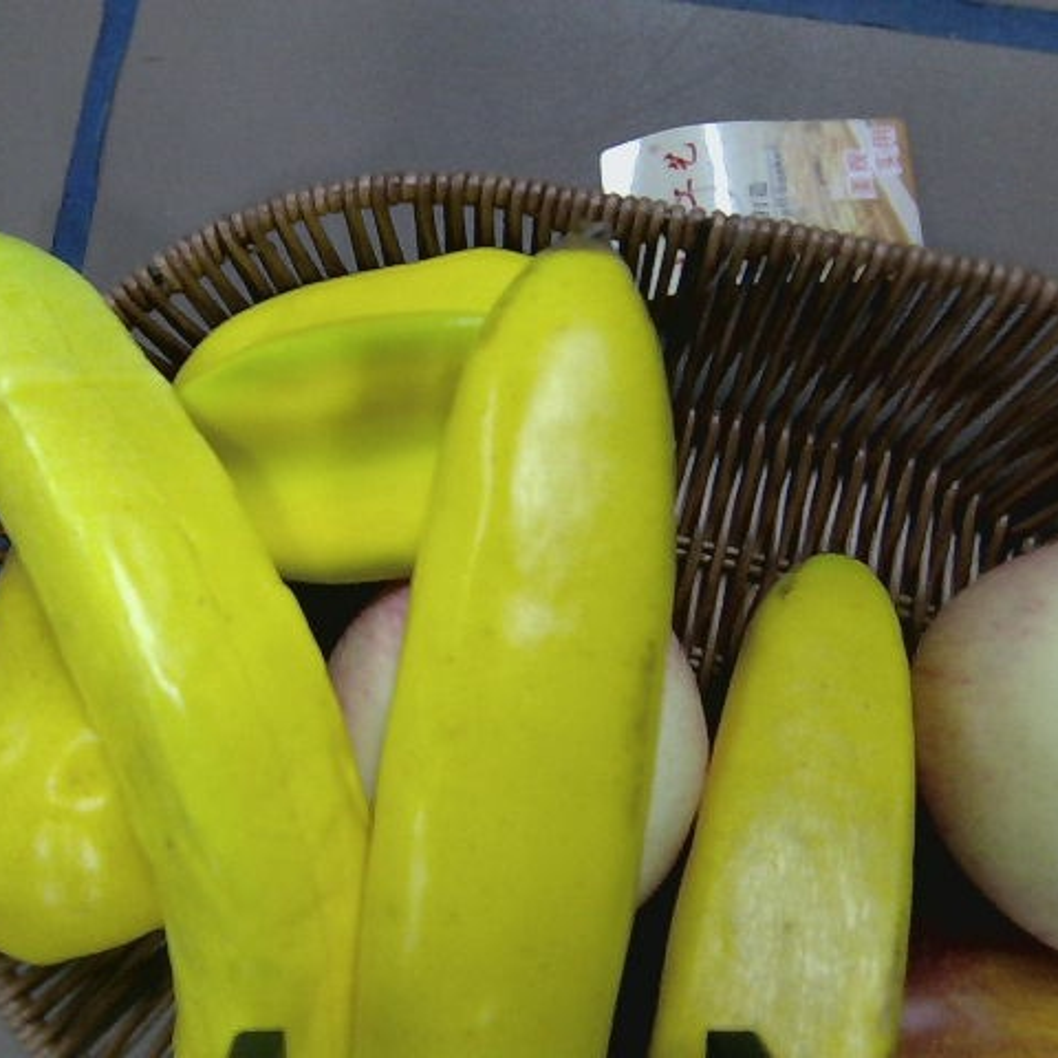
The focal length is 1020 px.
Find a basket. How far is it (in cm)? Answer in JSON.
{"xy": [889, 406], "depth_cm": 22.8}
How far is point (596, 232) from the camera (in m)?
0.206
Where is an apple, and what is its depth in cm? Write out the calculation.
Position in the image: (1006, 666)
Edge pixels: (1007, 563), (1007, 913)
Size in pixels = 913 - 563 = 350 px
True size ≈ 6.5 cm
Depth = focal length * true size / size in pixels = 1020 * 6.5 / 350 = 18.9 cm
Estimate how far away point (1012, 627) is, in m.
0.180
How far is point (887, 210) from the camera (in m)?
0.239
